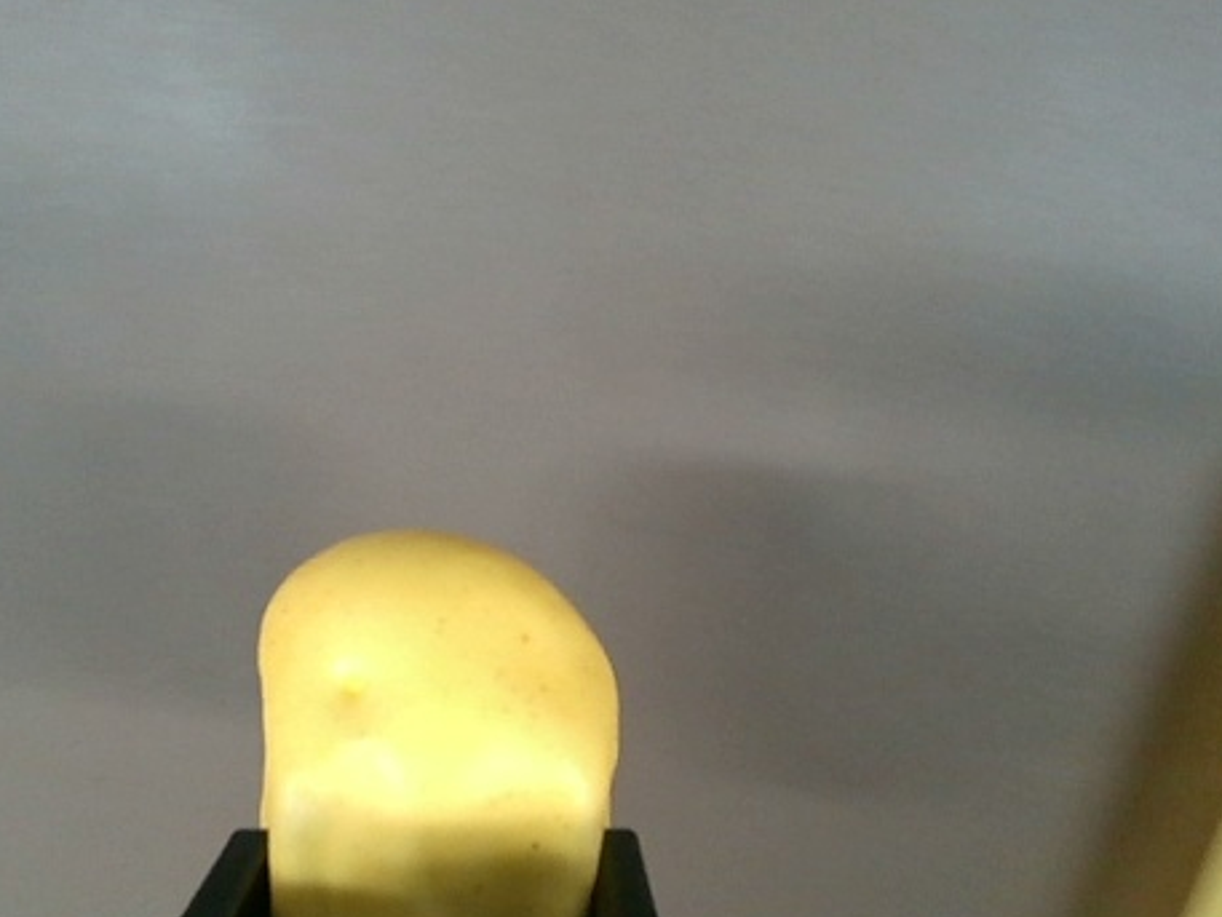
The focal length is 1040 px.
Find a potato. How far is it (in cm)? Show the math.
Pixel: (431, 822)
Opposite edges: (269, 844), (603, 838)
Size in pixels = √((603 − 269)² + (844 − 838)²) = 334 px
Actual size ≈ 4.6 cm
Depth = focal length × actual size ÷ size in pixels = 1040 × 4.6 ÷ 334 = 14.3 cm
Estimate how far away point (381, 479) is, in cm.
28.8
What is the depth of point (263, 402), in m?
0.284
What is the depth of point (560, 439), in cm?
28.0
